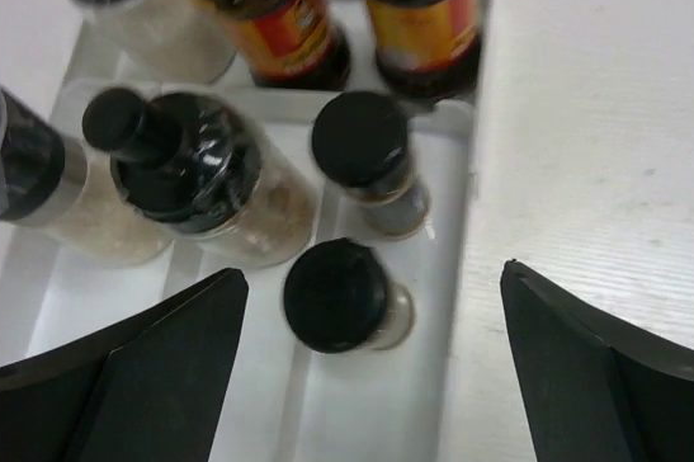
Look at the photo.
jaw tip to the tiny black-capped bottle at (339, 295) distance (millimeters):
35
